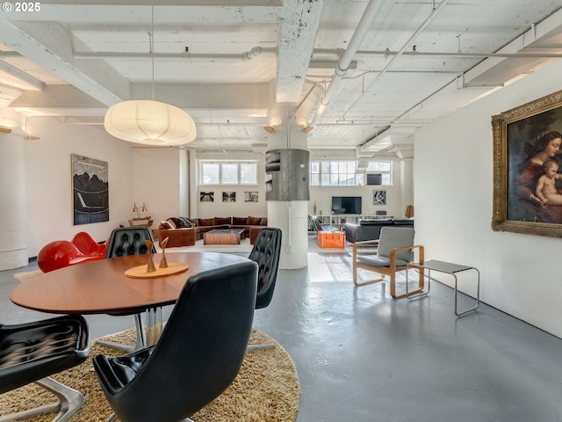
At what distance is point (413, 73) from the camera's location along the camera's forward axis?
421cm

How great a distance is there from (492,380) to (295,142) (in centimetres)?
396

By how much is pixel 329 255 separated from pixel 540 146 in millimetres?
4055

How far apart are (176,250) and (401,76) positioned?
6222 millimetres

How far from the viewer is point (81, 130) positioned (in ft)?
21.0

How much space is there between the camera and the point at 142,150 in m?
8.80

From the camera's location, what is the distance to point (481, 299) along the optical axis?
3.12 meters

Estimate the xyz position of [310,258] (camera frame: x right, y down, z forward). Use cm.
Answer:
(64, 105, 556)

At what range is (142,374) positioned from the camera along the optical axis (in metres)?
0.88

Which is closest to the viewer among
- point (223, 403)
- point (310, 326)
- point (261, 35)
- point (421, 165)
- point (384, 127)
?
point (223, 403)

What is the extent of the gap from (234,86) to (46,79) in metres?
3.21

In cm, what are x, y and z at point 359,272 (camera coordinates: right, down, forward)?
(137, 108, 443)

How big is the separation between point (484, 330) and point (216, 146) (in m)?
8.84

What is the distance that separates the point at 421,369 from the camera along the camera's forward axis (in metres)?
1.88

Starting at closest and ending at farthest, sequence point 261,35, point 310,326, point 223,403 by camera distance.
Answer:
1. point 223,403
2. point 310,326
3. point 261,35

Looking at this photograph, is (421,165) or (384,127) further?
(384,127)

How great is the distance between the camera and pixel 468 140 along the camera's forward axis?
10.8 feet

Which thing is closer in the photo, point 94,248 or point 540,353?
point 540,353

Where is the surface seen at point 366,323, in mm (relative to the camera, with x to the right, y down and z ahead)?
(881, 1152, 2611)

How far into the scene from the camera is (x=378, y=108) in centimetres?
578

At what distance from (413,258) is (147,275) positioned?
3.84 metres

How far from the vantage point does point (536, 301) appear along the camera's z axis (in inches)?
97.8

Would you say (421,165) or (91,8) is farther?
(421,165)
